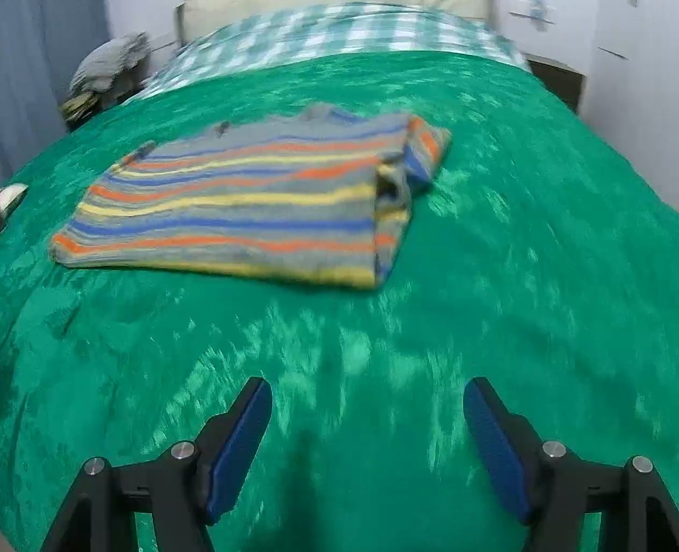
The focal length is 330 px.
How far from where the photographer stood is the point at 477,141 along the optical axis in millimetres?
315

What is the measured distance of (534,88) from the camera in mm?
501

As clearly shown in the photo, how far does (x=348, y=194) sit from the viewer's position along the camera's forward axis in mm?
258

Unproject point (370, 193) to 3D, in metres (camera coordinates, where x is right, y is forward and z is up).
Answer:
(0.024, 0.253, 0.064)

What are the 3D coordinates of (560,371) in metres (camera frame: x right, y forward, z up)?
(0.116, 0.141, -0.049)

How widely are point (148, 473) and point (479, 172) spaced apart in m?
0.308

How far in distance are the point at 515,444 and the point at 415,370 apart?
8.9cm

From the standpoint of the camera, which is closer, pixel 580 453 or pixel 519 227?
pixel 580 453

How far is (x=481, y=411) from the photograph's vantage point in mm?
90

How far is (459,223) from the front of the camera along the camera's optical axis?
227 mm

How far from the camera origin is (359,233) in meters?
0.226

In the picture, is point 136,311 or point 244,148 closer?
point 136,311

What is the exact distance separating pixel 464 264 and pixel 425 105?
313 millimetres

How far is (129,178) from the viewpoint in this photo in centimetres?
34.3

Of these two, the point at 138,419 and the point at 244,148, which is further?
the point at 244,148

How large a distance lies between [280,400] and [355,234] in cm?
12.2

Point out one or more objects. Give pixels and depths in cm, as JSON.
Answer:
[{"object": "green blanket", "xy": [522, 250], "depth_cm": 20.2}]

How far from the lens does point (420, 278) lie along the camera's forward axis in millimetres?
197
